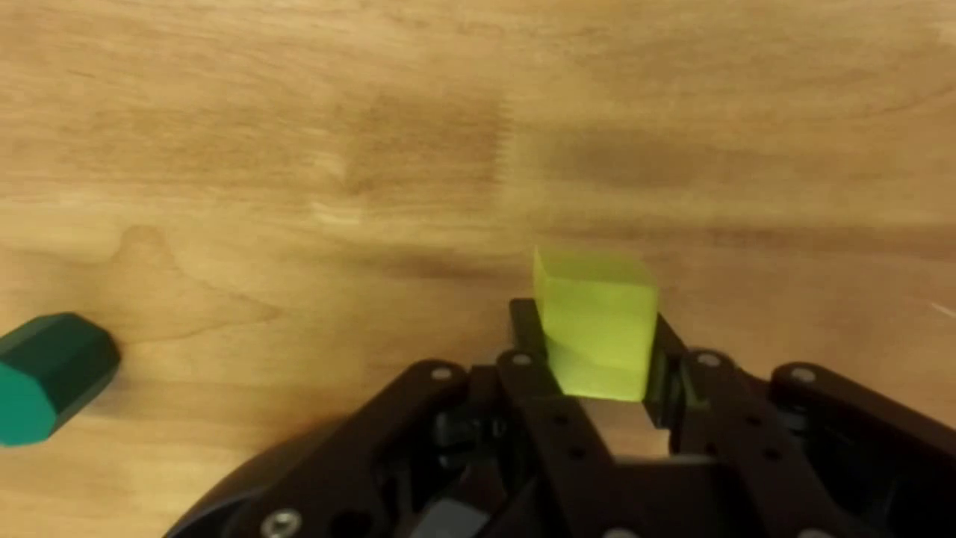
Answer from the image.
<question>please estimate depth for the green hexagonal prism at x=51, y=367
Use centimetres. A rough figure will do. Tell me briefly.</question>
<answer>Roughly 20 cm from the viewpoint.</answer>
